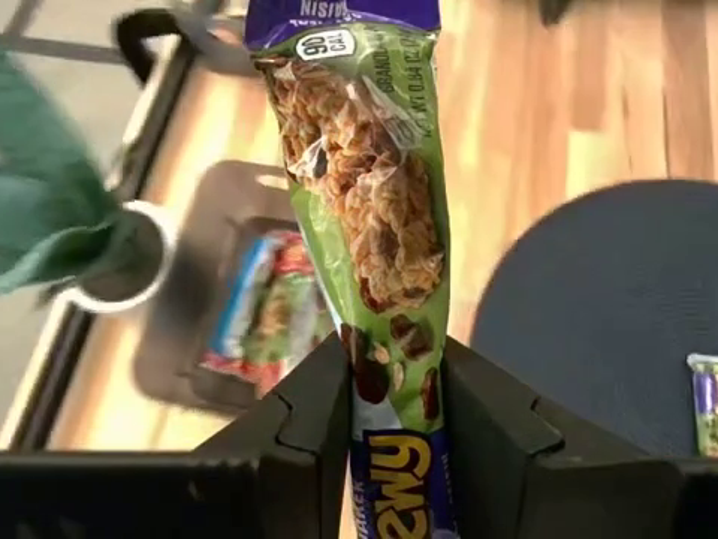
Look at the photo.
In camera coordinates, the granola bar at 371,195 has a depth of 8.7 centimeters.
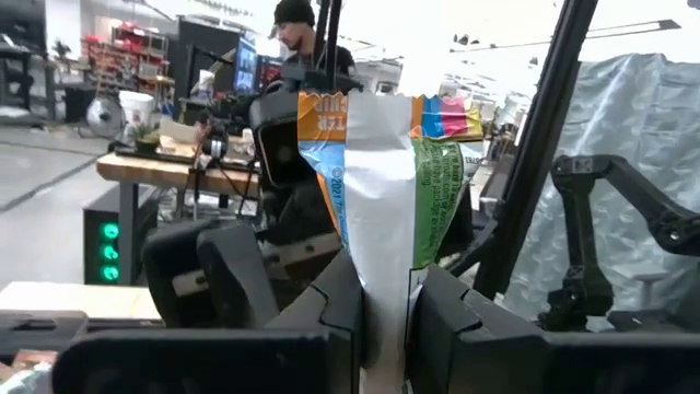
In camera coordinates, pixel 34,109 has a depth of 470.1 centimeters.
